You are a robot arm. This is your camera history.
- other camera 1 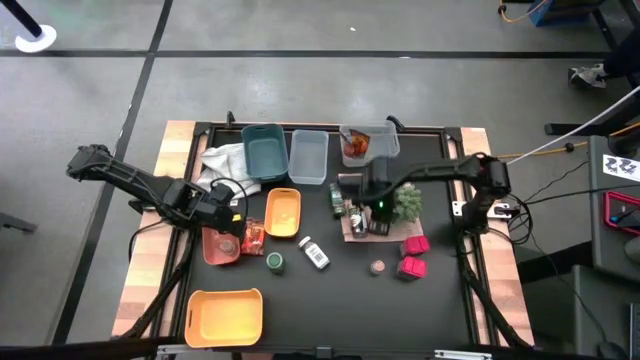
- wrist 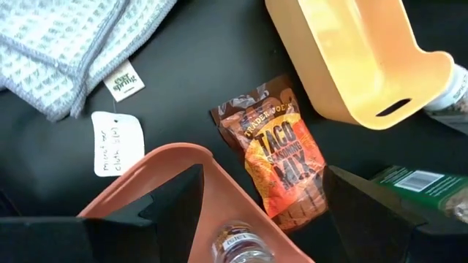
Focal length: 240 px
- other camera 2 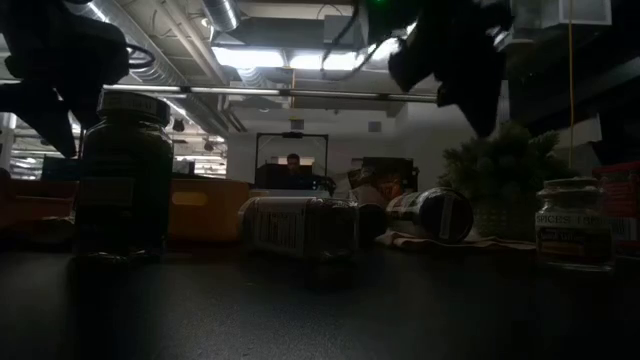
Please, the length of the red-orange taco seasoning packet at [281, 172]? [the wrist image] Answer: 12.2cm
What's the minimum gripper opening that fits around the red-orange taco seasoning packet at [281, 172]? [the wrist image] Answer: 6.5cm
